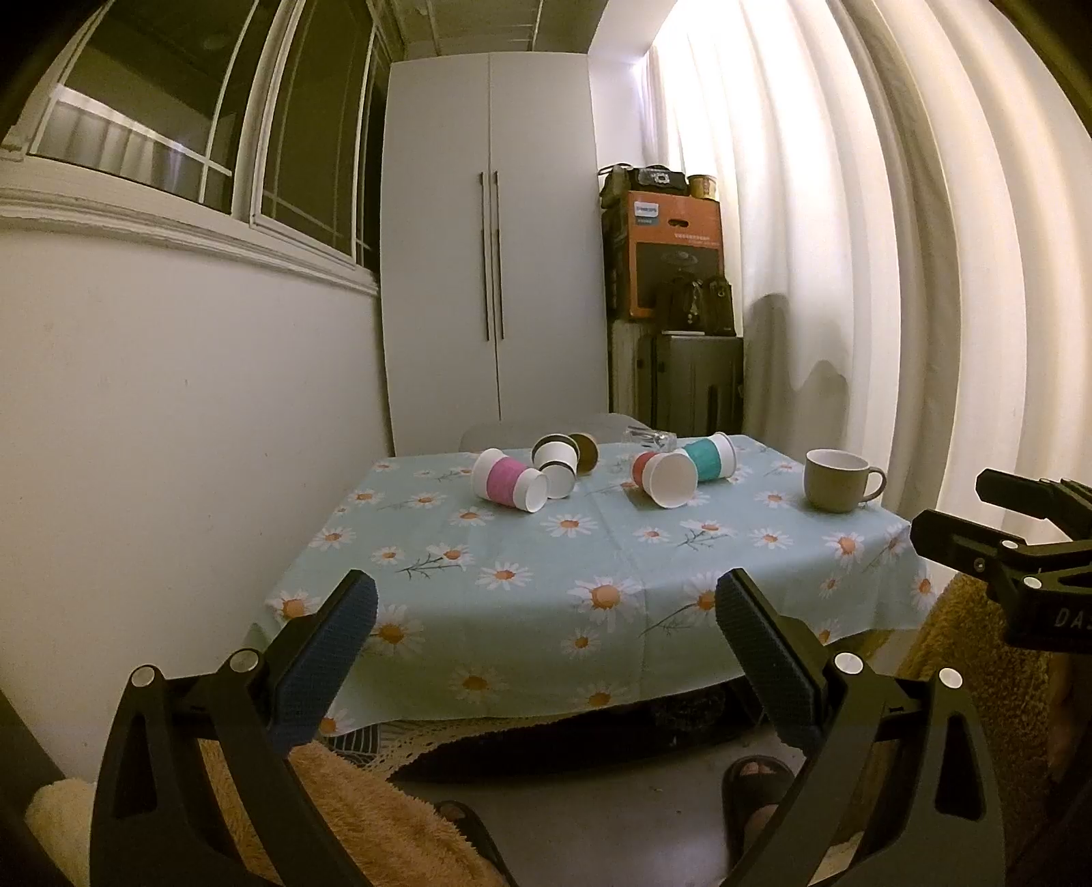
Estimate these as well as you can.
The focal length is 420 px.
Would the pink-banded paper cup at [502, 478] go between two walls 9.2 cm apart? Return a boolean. True
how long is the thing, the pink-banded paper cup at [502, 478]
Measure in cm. ~10.5 cm
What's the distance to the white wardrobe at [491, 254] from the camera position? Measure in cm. ~167.8 cm
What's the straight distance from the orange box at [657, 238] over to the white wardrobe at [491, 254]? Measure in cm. ~71.2 cm
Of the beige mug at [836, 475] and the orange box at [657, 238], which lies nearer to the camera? The beige mug
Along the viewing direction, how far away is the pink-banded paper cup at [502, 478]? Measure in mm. ~547 mm
